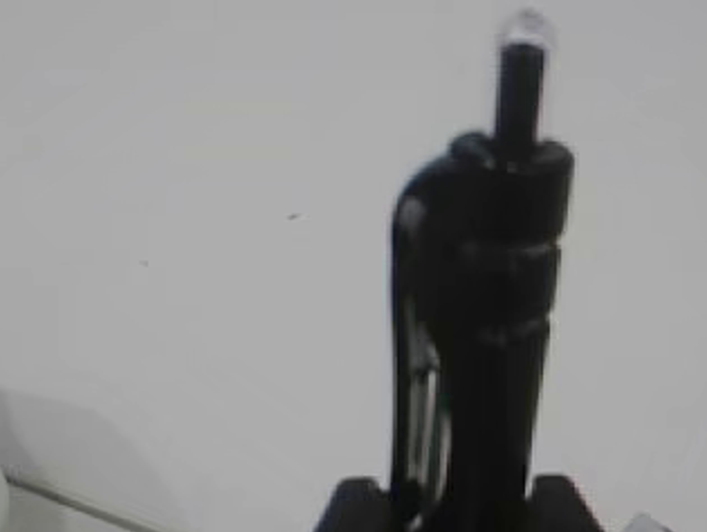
Along the viewing direction, how far away is the surface at <443, 59>? Use millimetres. Answer in JSON.
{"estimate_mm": 596}
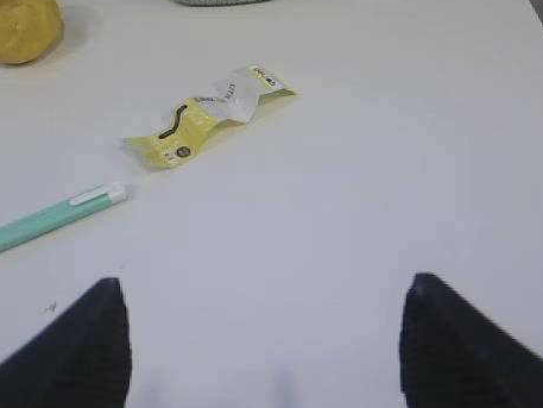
Along the viewing direction, how far away is the surface at <353, 22>? Use millimetres. Answer in JSON.
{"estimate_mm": 516}
